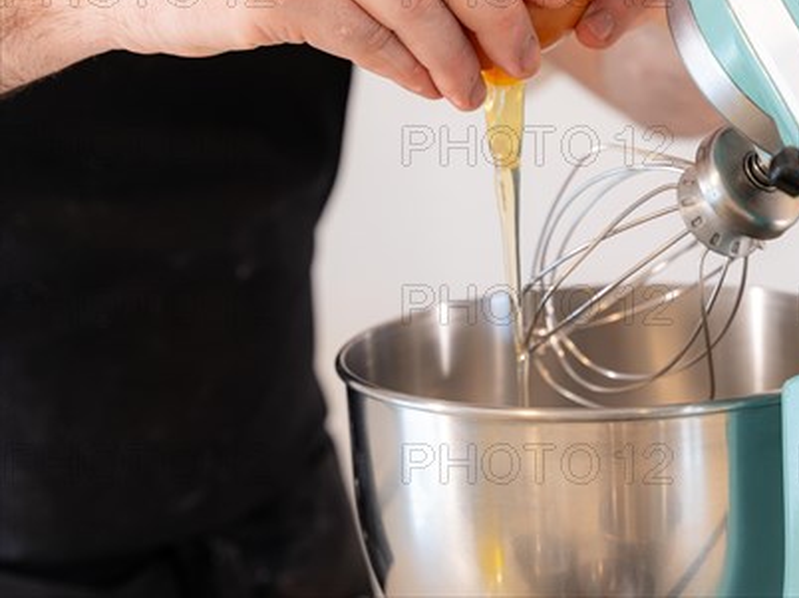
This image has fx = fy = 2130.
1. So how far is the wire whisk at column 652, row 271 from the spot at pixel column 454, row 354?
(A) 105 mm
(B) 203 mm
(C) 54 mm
(A)
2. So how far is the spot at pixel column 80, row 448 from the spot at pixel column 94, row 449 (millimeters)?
7 mm
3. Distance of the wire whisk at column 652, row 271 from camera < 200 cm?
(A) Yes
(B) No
(A)
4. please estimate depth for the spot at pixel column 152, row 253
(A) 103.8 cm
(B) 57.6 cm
(A)
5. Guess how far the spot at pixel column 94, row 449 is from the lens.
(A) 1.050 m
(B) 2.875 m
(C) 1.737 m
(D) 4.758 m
(A)
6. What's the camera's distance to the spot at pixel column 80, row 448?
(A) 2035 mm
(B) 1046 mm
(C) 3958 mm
(B)
